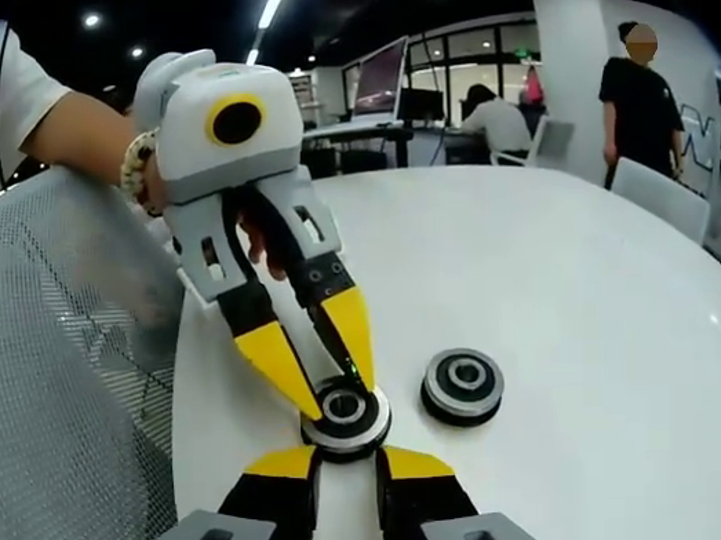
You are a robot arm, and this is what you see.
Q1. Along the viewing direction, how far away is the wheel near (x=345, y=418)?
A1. Looks like 11.5 cm.

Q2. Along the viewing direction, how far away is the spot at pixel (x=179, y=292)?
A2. Looks like 27.0 cm.

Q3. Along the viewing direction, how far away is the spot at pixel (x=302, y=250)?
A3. Looks like 13.9 cm.

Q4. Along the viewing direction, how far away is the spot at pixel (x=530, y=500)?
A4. Looks like 8.4 cm.

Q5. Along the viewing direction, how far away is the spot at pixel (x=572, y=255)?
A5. Looks like 28.5 cm.

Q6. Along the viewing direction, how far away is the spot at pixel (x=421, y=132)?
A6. Looks like 198.1 cm.

